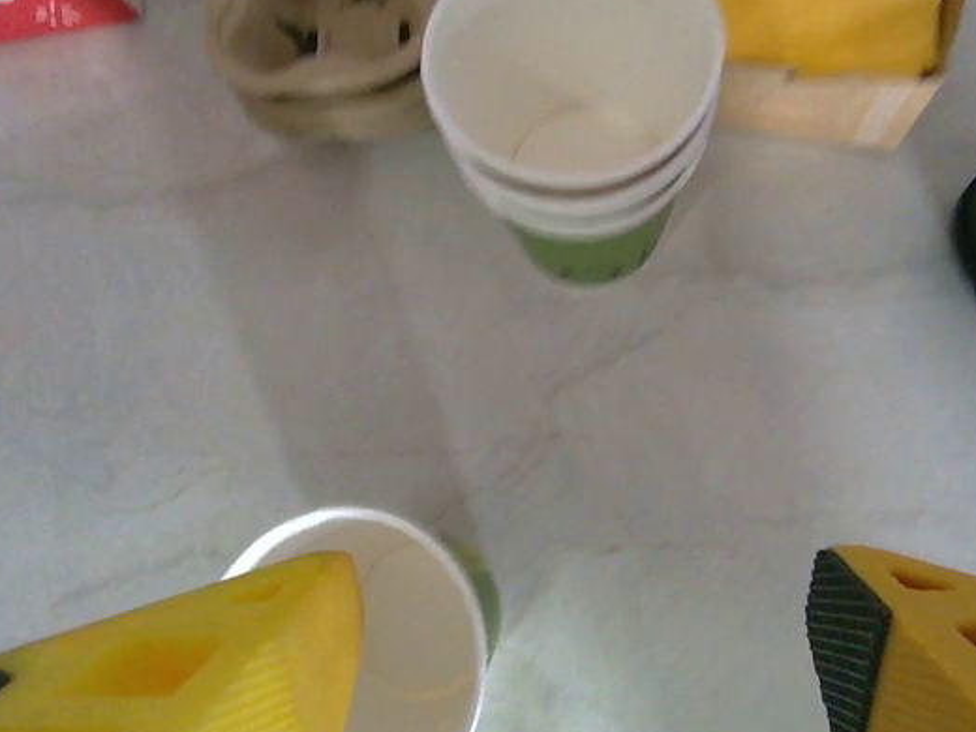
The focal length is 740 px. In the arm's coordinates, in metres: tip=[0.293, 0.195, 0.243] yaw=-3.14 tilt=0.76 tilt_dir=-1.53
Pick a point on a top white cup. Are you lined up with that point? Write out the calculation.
Top white cup: pixel (573, 55)
Going straight down, the gripper lands at: (605, 554)
Error right in the picture ≈ -0.006 m
Error up in the picture ≈ 0.162 m
Picture right, in the arm's axes = (cos(yaw), sin(yaw)) = (cos(-3.14), sin(-3.14)) = (-1.000, -0.002)
Picture up, in the arm's axes = (-sin(yaw), cos(yaw)) = (0.002, -1.000)
Move = error right · picture right + error up · picture up = -0.006 · (-1.000, -0.002) + 0.162 · (0.002, -1.000) = (0.006, -0.162) m
New position = tip + move = (0.293, 0.195) + (0.006, -0.162) = (0.299, 0.033) m
Length of the move = √(0.006² + (-0.162)²) = 0.162 m
Lined up (within 0.02 m)? 0.162 ≥ 0.02, so no
